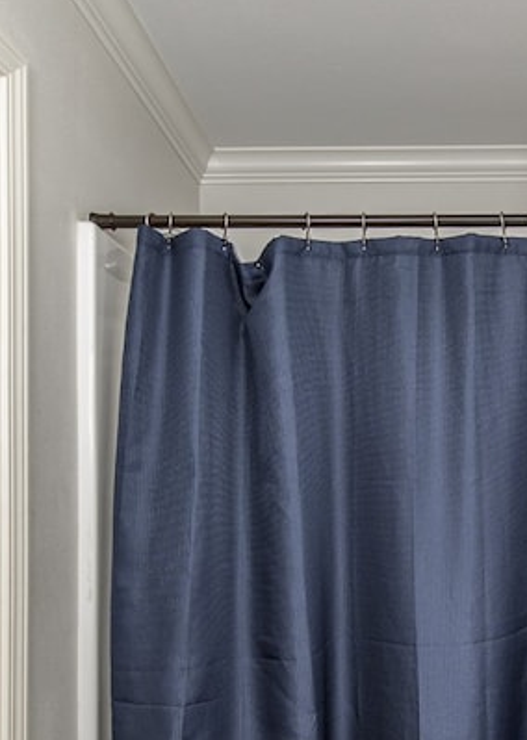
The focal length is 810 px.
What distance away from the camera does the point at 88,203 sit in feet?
5.69

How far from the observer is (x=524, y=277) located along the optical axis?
1.59 metres

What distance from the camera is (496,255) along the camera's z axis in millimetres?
1602

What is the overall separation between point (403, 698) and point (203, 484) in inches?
22.1

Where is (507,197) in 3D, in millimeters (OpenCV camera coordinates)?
(743, -500, 2537)

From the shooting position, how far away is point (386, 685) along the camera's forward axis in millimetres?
1460

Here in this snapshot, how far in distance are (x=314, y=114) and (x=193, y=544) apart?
50.7 inches

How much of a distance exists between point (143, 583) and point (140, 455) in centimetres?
24

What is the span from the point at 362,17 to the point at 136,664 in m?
1.39

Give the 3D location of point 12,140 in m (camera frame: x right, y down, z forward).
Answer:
(-0.37, -0.33, 1.41)

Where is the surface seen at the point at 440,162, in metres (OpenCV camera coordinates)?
(0.53, -0.58, 2.50)

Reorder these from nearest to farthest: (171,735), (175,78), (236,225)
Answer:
(171,735) → (236,225) → (175,78)

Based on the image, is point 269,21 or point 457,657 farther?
point 269,21

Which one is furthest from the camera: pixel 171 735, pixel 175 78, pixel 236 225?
pixel 175 78

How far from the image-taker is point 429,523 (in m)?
1.50

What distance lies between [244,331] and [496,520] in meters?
0.62

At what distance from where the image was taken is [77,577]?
5.05 feet

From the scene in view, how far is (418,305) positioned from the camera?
62.8 inches

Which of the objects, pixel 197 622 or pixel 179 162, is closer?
pixel 197 622

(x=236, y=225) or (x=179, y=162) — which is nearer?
(x=236, y=225)

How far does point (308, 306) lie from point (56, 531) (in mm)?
634

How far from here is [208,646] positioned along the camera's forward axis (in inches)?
58.7

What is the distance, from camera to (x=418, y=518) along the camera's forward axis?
151 cm
